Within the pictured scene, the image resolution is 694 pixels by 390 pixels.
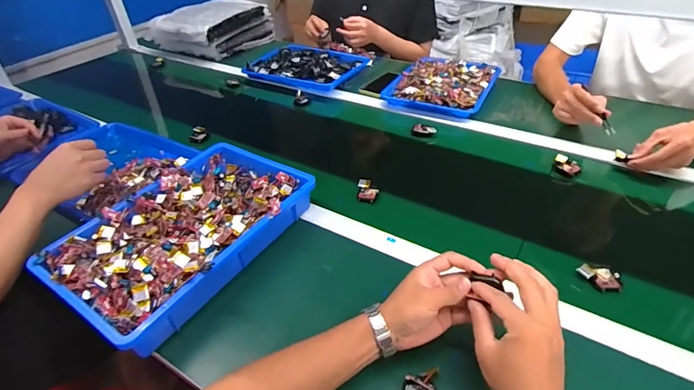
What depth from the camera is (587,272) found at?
0.550 m

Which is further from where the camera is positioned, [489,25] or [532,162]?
[489,25]

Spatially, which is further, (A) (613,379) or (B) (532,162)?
(B) (532,162)

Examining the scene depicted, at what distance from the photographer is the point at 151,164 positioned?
788mm

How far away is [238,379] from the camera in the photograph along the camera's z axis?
393 mm

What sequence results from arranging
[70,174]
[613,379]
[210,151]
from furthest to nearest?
[210,151] > [70,174] > [613,379]

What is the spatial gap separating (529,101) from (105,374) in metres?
1.168

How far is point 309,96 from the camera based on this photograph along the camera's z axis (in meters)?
1.044

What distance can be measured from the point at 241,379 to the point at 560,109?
800 millimetres

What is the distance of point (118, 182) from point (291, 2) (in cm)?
203.6

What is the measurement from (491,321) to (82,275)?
20.20 inches

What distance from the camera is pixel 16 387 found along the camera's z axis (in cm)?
75.0

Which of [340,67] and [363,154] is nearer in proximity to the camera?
[340,67]

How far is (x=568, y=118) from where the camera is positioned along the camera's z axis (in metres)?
0.826

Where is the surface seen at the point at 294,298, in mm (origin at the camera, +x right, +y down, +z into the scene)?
(-79, 155, 591)

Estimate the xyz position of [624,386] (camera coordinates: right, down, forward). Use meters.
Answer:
(0.319, 0.220, 0.452)

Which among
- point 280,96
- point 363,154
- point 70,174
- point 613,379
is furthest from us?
point 363,154

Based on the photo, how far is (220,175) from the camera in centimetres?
72.8

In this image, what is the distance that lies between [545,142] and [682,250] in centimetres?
60.4

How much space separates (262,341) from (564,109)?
2.442 feet

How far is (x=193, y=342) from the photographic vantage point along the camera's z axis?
53.1 centimetres

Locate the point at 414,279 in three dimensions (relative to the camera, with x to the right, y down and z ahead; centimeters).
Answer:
(7.8, 9.8, 45.8)

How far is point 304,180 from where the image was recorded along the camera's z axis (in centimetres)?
67.0
